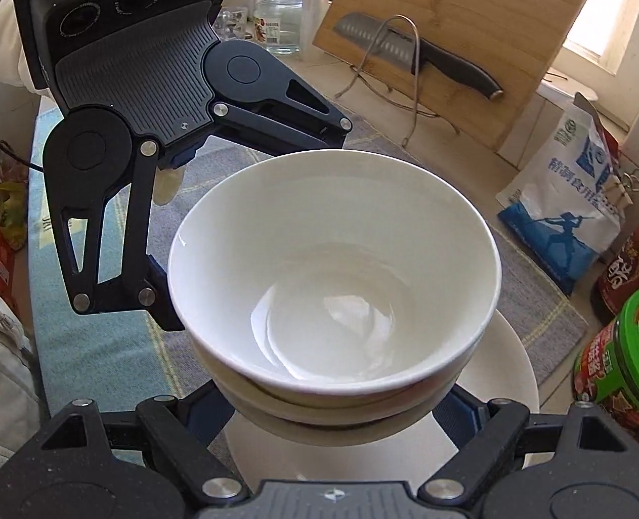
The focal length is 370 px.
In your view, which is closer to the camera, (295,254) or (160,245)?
(295,254)

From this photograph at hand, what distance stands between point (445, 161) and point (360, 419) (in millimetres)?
391

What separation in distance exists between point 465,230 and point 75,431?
5.07 inches

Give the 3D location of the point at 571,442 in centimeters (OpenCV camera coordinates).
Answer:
(5.4, 3.8, 6.0)

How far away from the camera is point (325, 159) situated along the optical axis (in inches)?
5.71

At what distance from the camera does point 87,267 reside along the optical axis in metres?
0.136

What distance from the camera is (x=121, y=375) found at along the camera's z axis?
228mm

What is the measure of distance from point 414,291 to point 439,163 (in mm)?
317

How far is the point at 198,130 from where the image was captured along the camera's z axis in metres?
0.159

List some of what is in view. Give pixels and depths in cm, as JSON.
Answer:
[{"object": "knife", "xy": [427, 50], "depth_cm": 36.9}, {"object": "plates", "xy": [504, 370], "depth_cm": 23.4}, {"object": "cutting board", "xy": [454, 41], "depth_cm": 36.0}]

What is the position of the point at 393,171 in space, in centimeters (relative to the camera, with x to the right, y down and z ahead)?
(2.8, -3.4, 14.0)

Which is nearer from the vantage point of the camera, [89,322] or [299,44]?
[89,322]

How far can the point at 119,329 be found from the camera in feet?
0.825

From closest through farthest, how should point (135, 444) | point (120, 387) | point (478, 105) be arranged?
1. point (135, 444)
2. point (120, 387)
3. point (478, 105)

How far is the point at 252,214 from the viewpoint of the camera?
144 millimetres

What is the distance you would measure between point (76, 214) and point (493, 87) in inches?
14.28

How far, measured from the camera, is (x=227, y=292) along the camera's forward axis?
0.132m

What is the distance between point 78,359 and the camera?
231 millimetres
